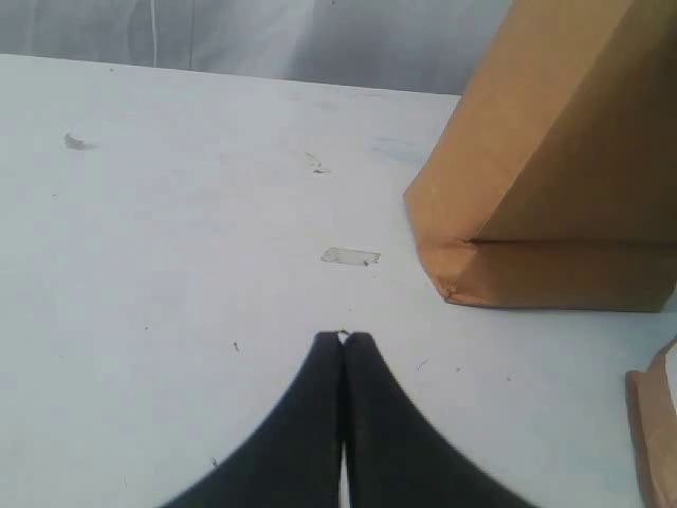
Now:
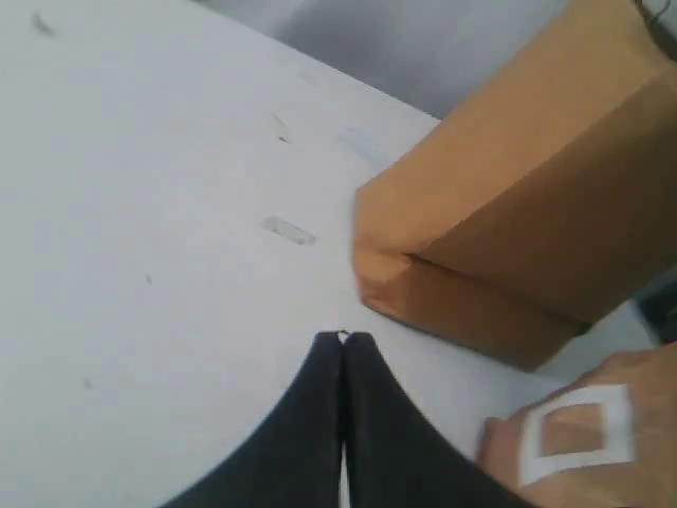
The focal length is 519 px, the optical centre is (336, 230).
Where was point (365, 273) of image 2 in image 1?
[438, 272]
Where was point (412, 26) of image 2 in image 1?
[407, 16]
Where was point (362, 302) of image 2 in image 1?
[446, 300]
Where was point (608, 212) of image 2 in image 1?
[661, 123]
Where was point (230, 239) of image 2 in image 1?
[296, 287]
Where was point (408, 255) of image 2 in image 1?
[471, 241]
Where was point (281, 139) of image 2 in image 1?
[317, 171]
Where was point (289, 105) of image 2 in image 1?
[315, 139]
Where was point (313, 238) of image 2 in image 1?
[376, 256]
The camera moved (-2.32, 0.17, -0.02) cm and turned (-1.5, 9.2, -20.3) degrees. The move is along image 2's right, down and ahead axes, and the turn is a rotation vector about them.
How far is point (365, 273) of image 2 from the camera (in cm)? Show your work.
Same point in image 1: (438, 272)
Lens distortion: small
Without the rotation = (438, 272) rotated by (1.5, -9.2, 20.3) degrees = (337, 276)
Parallax in x = 337 - 365 = -28 px
Pixels from centre = 337 - 336 = 1 px
Depth = (focal length * move right - pixels from centre * move ahead) / parallax = (519 * (-2.32) - 1 * (-0.02)) / (-28) = (-1204.08 - (-0.02)) / (-28) = -1204.06 / (-28) = 43.0 cm
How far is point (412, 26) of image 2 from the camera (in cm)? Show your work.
Same point in image 1: (407, 16)
Lens distortion: small
Without the rotation = (407, 16) rotated by (1.5, -9.2, 20.3) degrees = (397, 28)
Parallax in x = 397 - 412 = -15 px
Pixels from centre = 397 - 336 = 61 px
Depth = (focal length * move right - pixels from centre * move ahead) / parallax = (519 * (-2.32) - 61 * (-0.02)) / (-15) = (-1204.08 - (-1.22)) / (-15) = -1202.86 / (-15) = 80.2 cm
